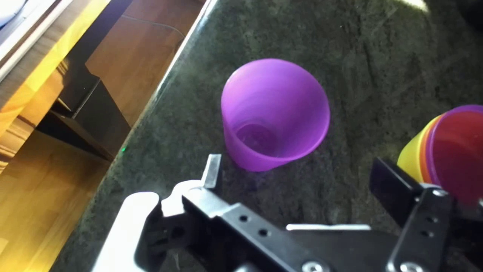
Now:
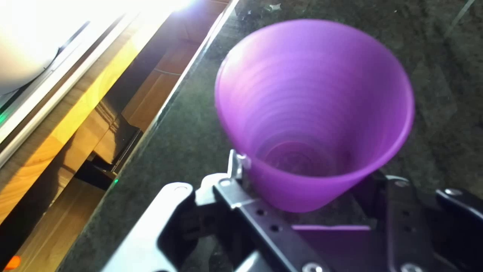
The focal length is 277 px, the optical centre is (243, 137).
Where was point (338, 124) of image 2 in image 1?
[296, 117]
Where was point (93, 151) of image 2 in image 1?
[55, 100]
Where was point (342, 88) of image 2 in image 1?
[303, 98]
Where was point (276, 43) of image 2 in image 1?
[270, 67]
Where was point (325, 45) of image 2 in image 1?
[298, 73]
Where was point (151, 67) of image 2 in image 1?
[115, 18]
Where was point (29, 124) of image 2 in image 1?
[1, 71]
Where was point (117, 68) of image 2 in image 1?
[86, 19]
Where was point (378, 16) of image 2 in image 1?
[328, 28]
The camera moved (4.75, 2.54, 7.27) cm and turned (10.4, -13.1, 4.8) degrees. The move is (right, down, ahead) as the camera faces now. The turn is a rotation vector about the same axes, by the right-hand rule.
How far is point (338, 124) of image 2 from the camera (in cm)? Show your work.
In image 1: (296, 117)
Lens distortion: small
Without the rotation = (296, 117) rotated by (-10.4, 13.1, -4.8) degrees = (366, 160)
Shift in y = 160 - 124 = 36 px
Pixels from centre = 160 - 137 = 23 px
Depth = (focal length * move down - pixels from centre * move ahead) / shift = (277 * 2.54 - 23 * 7.27) / 36 = (703.58 - 167.21) / 36 = 536.37 / 36 = 14.9 cm
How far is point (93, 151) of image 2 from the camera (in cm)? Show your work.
In image 1: (55, 100)
Lens distortion: small
Without the rotation = (55, 100) rotated by (-10.4, 13.1, -4.8) degrees = (137, 164)
Shift in x = 137 - 93 = 44 px
Pixels from centre = 137 - 243 = -106 px
Depth = (focal length * move right - pixels from centre * move ahead) / shift = (277 * 4.75 - (-106) * 7.27) / 44 = (1315.75 - (-770.62)) / 44 = 2086.37 / 44 = 47.4 cm
